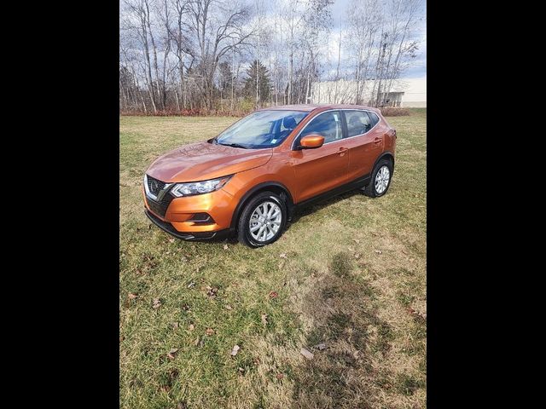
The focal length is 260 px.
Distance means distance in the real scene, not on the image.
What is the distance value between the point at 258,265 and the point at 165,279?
1029mm

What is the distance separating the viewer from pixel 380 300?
99.0 inches

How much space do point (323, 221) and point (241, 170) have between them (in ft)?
5.70

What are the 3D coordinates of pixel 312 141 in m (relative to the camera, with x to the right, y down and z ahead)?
(0.49, -0.78, 3.20)

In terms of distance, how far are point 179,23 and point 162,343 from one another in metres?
28.1

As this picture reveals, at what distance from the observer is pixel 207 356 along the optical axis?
6.47 ft

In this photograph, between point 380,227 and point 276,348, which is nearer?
point 276,348

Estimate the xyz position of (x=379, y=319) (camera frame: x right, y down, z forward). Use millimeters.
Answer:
(937, 1012, 2301)

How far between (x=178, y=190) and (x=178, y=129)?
11.9m

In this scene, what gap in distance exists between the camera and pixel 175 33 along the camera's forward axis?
23.4 m

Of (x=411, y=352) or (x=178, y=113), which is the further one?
(x=178, y=113)

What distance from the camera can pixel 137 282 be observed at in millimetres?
2783

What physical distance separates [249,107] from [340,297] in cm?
2494

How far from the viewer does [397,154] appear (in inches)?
367

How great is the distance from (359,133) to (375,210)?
1.34 m

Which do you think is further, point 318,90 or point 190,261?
point 318,90

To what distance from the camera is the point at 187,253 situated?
3.24 m

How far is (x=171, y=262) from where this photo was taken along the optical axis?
3.08m

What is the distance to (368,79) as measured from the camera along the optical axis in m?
28.7

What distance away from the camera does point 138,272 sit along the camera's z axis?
2936mm

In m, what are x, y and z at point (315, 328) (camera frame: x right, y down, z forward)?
(0.36, 1.05, 2.21)

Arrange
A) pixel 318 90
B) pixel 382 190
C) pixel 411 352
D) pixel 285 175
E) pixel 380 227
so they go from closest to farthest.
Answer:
pixel 411 352, pixel 285 175, pixel 380 227, pixel 382 190, pixel 318 90

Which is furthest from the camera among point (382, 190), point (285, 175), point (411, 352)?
point (382, 190)
